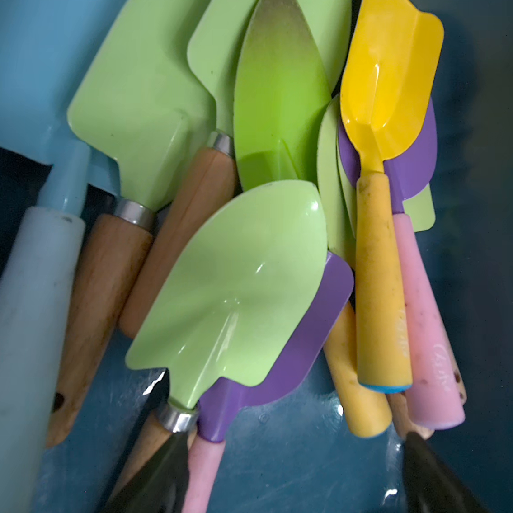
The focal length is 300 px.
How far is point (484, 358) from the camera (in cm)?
17.9
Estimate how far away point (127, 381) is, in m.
0.141
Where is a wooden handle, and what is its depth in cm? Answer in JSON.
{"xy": [210, 183], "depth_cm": 12.7}
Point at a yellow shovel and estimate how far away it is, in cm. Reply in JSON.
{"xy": [397, 42], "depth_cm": 16.4}
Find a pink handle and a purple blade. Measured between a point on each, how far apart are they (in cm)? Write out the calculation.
Pink handle: at (436, 411), depth: about 14.1 cm
Purple blade: at (228, 396), depth: about 15.2 cm
Difference in the image plane: about 9.9 cm
Depth difference = 15.2 - 14.1 = 1.1 cm
Total distance = sqrt(difference in the image plane^2 + depth difference^2) = sqrt(9.9^2 + 1.1^2) = 10.0 cm
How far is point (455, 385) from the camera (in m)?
0.146
